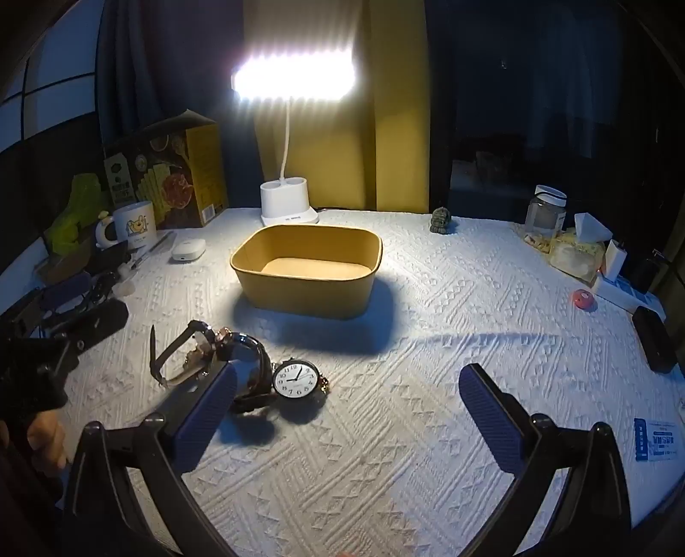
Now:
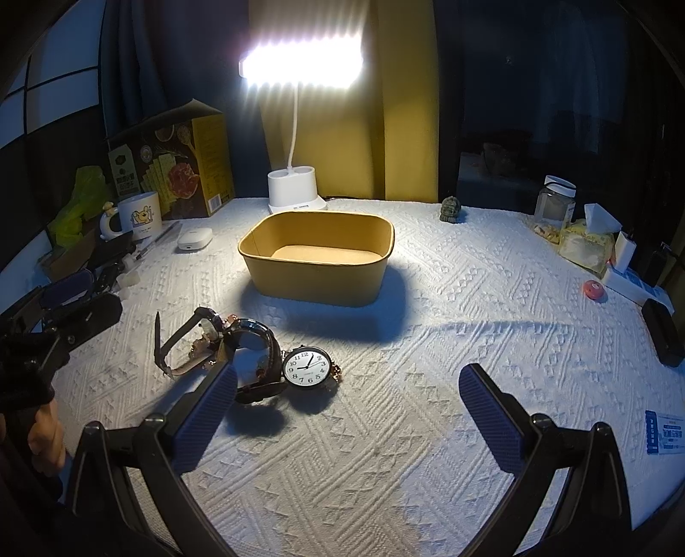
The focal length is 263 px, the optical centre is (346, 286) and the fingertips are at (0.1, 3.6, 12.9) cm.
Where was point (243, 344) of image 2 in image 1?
[235, 356]
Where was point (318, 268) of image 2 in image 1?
[307, 283]
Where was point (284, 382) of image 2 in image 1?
[274, 393]
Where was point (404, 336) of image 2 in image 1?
[391, 349]
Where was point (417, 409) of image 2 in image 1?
[402, 420]
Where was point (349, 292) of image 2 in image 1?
[338, 306]
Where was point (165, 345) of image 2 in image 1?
[160, 356]
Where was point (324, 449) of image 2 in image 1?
[313, 458]
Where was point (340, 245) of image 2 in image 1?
[330, 258]
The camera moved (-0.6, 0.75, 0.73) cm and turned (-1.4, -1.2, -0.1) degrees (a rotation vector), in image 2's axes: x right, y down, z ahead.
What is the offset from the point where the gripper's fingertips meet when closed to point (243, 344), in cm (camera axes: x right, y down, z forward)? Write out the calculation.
Match in image 1: (235, 356)
Lens distortion: small
With the camera's turn undone = (235, 356) rotated by (1.4, 1.2, 0.1) degrees = (242, 348)
Parallax in y = 348 - 344 = 4 px, too small to triangulate
Estimated depth: about 22.0 cm
Right of the camera: about -9.4 cm
Down from the camera: about 5.2 cm
Offset = (right, down, depth) - fingertips = (-9.4, 5.2, 22.0) - (0.1, 3.6, 12.9) = (-9.5, 1.6, 9.1) cm
Would closing now pinch that exact spot? no
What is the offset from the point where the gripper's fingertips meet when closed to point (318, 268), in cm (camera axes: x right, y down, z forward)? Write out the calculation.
Match in image 1: (307, 283)
Lens distortion: small
With the camera's turn undone = (307, 283) rotated by (1.4, 1.2, 0.1) degrees = (313, 277)
Parallax in y = 277 - 268 = 9 px, too small to triangulate
Estimated depth: about 23.6 cm
Right of the camera = (x - centre x) * depth / focal length = (318 - 346) * 23.6 / 263 = -2.5 cm
Down from the camera = (y - centre y) * depth / focal length = (268 - 286) * 23.6 / 263 = -1.6 cm
Offset = (right, down, depth) - fingertips = (-2.5, -1.6, 23.6) - (0.1, 3.6, 12.9) = (-2.6, -5.2, 10.7) cm
Would closing now pinch that exact spot? no
